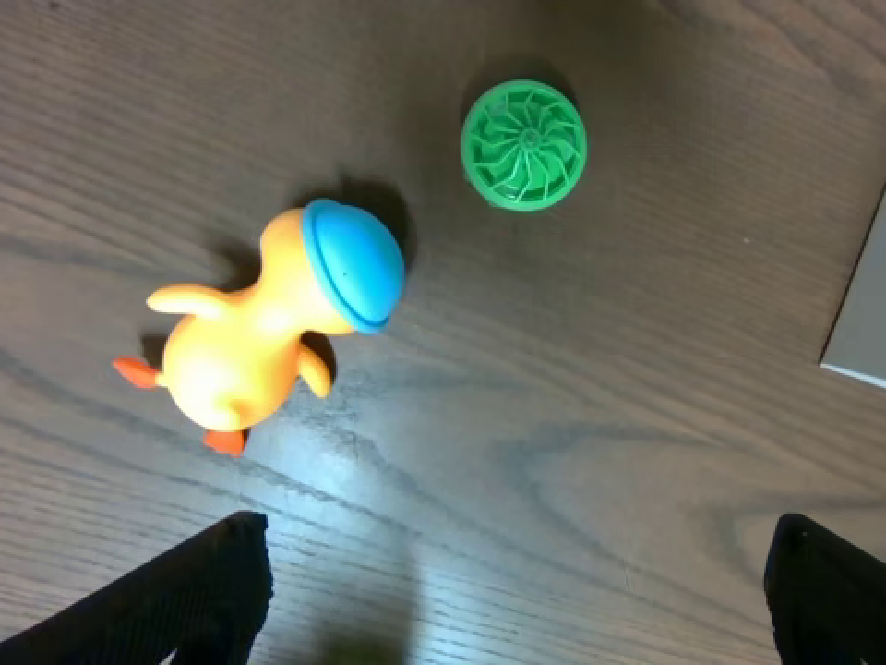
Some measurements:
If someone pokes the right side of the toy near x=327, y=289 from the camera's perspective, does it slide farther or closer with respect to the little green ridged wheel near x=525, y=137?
Farther

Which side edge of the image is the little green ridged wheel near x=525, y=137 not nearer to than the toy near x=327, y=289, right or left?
Left

